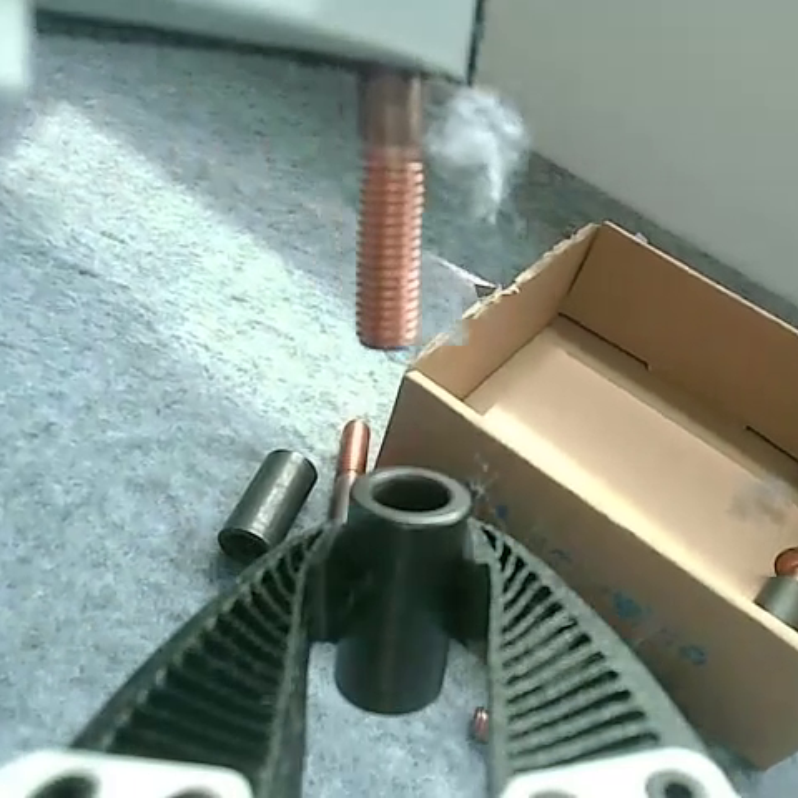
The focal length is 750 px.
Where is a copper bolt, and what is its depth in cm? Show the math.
Position in the image: (391, 95)
Edges: (387, 348), (394, 72)
Apparent size = √((394 − 387)² + (348 − 72)²) = 276 px
Actual size ≈ 4.3 cm
Depth = focal length × actual size / apparent size = 750 × 4.3 / 276 = 11.7 cm
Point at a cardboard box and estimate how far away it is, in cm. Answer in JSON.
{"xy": [645, 424], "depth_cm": 31.8}
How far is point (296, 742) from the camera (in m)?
0.09
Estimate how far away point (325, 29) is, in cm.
11.5
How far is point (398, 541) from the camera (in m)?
0.11
